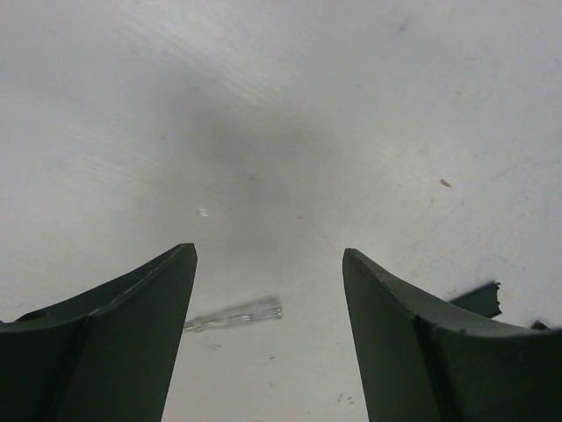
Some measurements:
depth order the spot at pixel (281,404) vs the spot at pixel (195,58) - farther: spot at pixel (281,404)
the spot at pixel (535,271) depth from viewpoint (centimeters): 34.3
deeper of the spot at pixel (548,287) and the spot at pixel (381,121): spot at pixel (548,287)
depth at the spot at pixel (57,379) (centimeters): 6.1
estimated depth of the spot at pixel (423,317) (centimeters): 7.5
